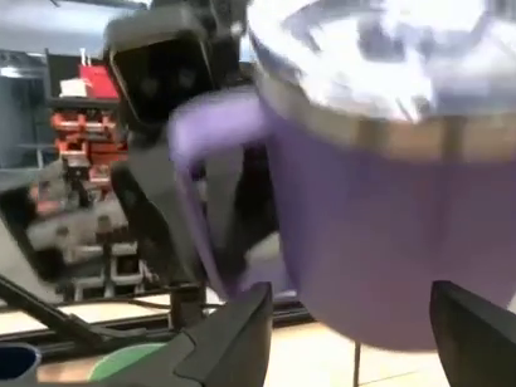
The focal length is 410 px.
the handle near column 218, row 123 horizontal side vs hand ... left
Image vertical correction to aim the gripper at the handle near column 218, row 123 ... up
